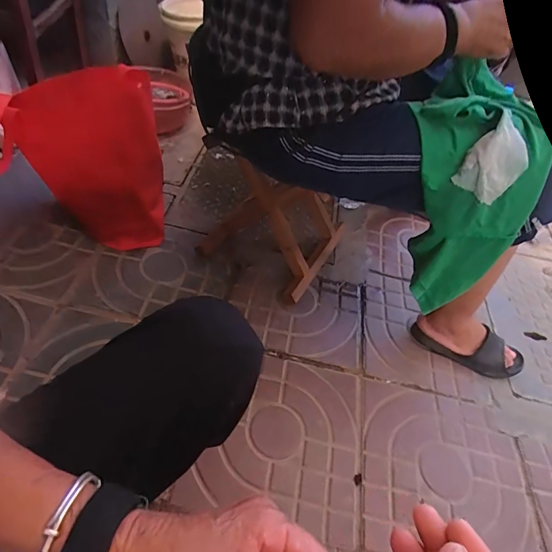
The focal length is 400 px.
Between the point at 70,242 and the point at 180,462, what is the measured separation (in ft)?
2.31

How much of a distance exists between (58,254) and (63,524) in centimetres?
76.5

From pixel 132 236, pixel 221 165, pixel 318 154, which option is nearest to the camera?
pixel 318 154

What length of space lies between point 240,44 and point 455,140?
1.099ft

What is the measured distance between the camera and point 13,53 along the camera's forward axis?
88.9cm

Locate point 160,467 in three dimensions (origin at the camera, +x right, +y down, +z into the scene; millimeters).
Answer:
(-104, 173, 356)

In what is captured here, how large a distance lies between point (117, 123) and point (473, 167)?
2.230 feet

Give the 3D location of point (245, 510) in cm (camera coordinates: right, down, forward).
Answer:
(-1.7, 13.5, 22.7)

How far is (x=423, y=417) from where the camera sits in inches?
30.23

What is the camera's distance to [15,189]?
2.856ft

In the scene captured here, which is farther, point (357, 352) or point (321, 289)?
point (321, 289)

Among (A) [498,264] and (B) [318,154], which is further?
(A) [498,264]

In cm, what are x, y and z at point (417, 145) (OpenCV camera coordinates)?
(20.8, -19.2, 58.7)

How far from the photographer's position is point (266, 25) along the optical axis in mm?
508

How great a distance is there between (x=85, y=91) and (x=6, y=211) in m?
0.35

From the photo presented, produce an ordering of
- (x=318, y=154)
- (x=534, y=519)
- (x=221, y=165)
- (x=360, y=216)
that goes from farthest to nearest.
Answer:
(x=221, y=165), (x=360, y=216), (x=534, y=519), (x=318, y=154)

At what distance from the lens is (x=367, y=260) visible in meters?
1.04

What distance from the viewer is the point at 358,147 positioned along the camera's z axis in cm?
58.9

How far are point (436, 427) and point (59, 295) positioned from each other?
78.6 centimetres

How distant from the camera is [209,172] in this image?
4.338ft

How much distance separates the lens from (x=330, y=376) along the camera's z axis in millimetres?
798

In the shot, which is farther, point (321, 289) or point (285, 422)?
point (321, 289)

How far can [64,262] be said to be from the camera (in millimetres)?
843
